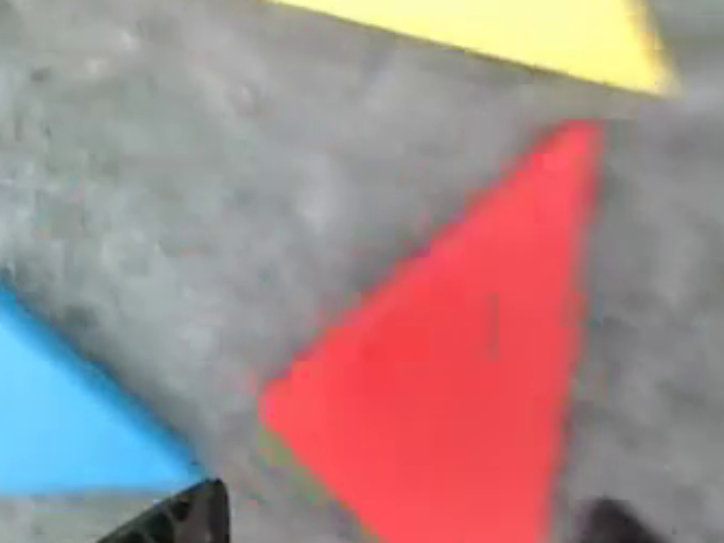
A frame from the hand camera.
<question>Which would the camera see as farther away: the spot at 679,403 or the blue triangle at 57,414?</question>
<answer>That's the spot at 679,403.</answer>
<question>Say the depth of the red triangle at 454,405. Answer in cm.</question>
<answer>It's roughly 16.3 cm from the lens.</answer>
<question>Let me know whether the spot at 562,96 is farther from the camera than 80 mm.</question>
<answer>Yes.</answer>
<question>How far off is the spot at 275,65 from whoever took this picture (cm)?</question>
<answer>15.0 cm or so.</answer>
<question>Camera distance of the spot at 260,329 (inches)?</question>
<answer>The depth is 6.3 in.</answer>
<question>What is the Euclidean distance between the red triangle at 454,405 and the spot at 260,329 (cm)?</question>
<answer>roughly 3.5 cm</answer>
